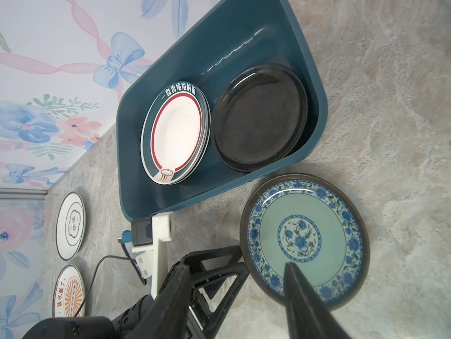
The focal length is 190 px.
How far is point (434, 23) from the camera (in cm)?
20.8
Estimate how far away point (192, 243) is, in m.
0.336
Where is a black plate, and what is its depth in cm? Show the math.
Pixel: (260, 114)
Endpoints: (211, 138), (306, 94)
Size in pixels = √((306 − 211)² + (138 − 94)²) = 105 px
Real size ≈ 14.9 cm
Depth = focal length × real size / size in pixels = 190 × 14.9 / 105 = 27.0 cm
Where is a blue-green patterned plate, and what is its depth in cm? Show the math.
Pixel: (301, 224)
Endpoints: (240, 234), (368, 245)
Size in pixels = √((368 − 240)² + (245 − 234)²) = 128 px
Real size ≈ 15.5 cm
Depth = focal length × real size / size in pixels = 190 × 15.5 / 128 = 23.0 cm
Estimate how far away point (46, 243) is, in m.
0.663
